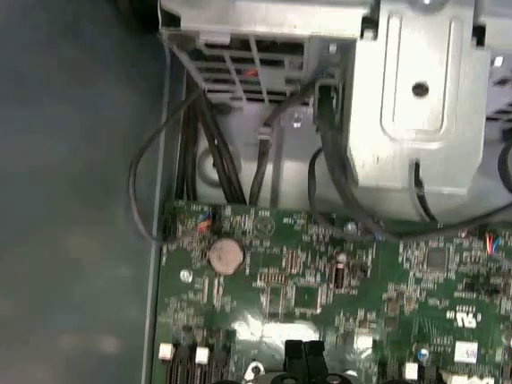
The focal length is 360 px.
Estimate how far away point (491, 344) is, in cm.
20.7
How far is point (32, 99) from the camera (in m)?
0.097
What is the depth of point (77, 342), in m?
0.134
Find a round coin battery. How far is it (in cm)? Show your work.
Position in the image: (225, 255)
Edges: (213, 268), (239, 241)
Size in the image = sqrt((239 - 213)^2 + (268 - 241)^2) = 37 px
True size: about 2.2 cm
Depth = focal length * true size / size in the image = 360 * 2.2 / 37 = 21.4 cm
